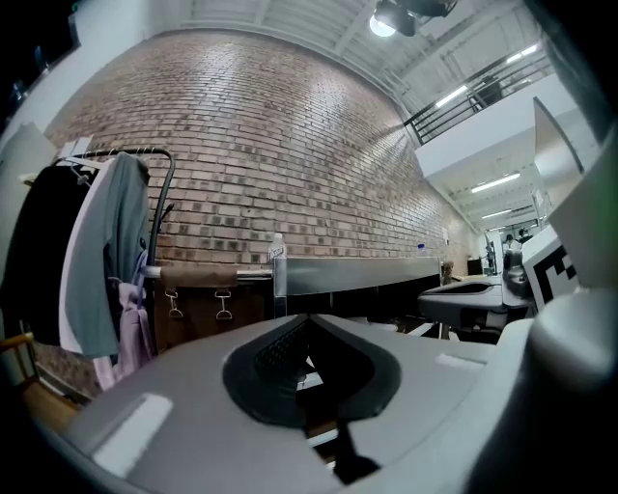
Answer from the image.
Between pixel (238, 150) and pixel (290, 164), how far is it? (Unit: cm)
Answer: About 34 centimetres apart.
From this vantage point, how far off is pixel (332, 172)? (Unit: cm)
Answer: 105 centimetres.
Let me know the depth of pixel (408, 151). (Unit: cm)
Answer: 202 centimetres.
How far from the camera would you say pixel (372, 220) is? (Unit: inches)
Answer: 45 inches from the camera.
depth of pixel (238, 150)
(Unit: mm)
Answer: That's 752 millimetres.
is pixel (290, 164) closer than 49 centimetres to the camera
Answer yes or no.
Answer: No.
